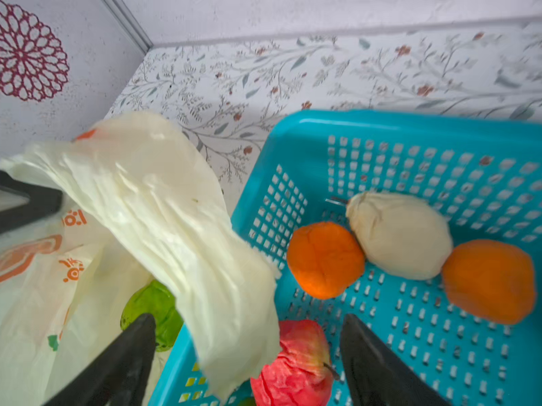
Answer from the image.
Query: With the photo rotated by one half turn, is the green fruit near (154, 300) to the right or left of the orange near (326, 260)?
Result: Right.
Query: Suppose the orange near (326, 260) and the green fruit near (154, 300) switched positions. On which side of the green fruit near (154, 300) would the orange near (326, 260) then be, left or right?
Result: Left.
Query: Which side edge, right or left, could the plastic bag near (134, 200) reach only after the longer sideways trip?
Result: Right.
